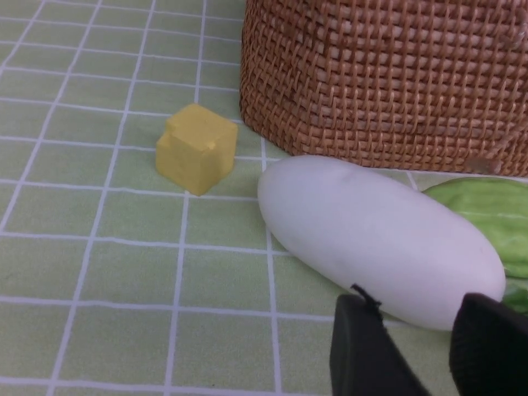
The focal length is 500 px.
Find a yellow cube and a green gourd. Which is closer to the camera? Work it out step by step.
Yellow cube: at (197, 143), depth ~ 26.7 cm
Green gourd: at (517, 210), depth ~ 23.6 cm
Depths: 23.6 < 26.7
Answer: green gourd
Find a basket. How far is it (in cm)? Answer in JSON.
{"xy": [400, 84], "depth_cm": 27.6}
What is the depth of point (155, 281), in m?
0.244
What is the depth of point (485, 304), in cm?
10.6
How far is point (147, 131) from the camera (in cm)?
32.8
